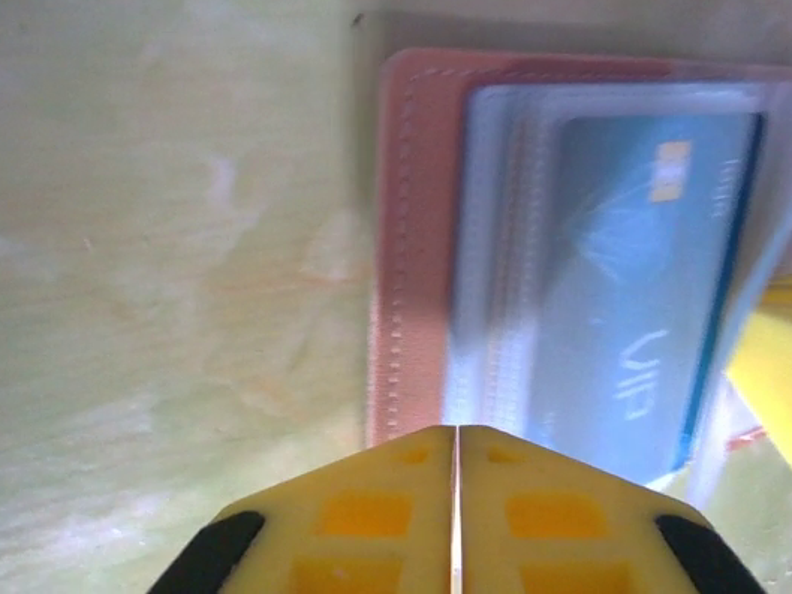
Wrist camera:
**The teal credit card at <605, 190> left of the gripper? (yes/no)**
no

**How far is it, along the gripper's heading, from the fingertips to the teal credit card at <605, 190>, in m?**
0.024m

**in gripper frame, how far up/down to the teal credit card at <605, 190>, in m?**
up by 0.029m

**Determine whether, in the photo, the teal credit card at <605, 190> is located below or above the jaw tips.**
above

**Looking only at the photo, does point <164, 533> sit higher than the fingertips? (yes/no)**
no

